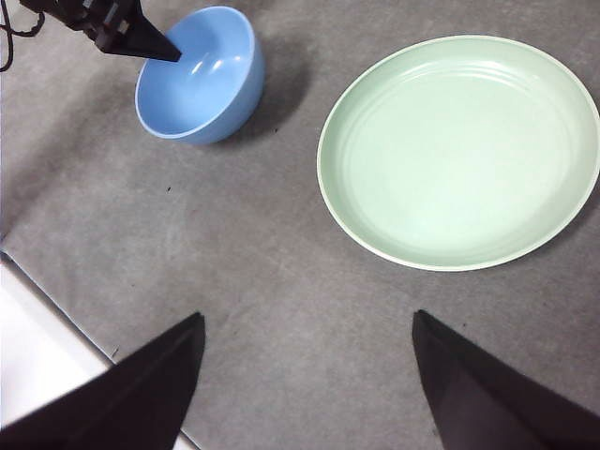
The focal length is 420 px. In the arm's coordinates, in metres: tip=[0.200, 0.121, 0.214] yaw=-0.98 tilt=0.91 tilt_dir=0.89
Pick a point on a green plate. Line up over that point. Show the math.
Green plate: pixel (459, 149)
Going straight down, the gripper lands at: (409, 393)
Gap right in the picture: about 0.060 m
Gap up in the picture: about 0.179 m
Picture right, in the arm's axes = (cos(yaw), sin(yaw)) = (cos(-0.98), sin(-0.98)) = (0.557, -0.830)
Picture up, in the arm's axes = (-sin(yaw), cos(yaw)) = (0.830, 0.557)
Move = gap right * picture right + gap up * picture up = 0.060 * (0.557, -0.830) + 0.179 * (0.830, 0.557) = (0.182, 0.050) m
New position = tip + move = (0.200, 0.121) + (0.182, 0.050) = (0.382, 0.171) m
Distance to move = sqrt(0.182^2 + 0.050^2) = 0.189 m
Already lined up (within 0.02 m)? 0.189 >= 0.02, so no
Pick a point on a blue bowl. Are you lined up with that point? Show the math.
Blue bowl: pixel (197, 98)
Going straight down, the gripper lands at: (409, 393)
Gap right in the picture: about -0.184 m
Gap up in the picture: about 0.291 m
Picture right, in the arm's axes = (cos(yaw), sin(yaw)) = (cos(-0.98), sin(-0.98)) = (0.557, -0.830)
Picture up, in the arm's axes = (-sin(yaw), cos(yaw)) = (0.830, 0.557)
Move = gap right * picture right + gap up * picture up = -0.184 * (0.557, -0.830) + 0.291 * (0.830, 0.557) = (0.139, 0.315) m
New position = tip + move = (0.200, 0.121) + (0.139, 0.315) = (0.339, 0.436) m
Distance to move = sqrt(0.139^2 + 0.315^2) = 0.344 m
Lined up (within 0.02 m)? 0.344 >= 0.02, so no
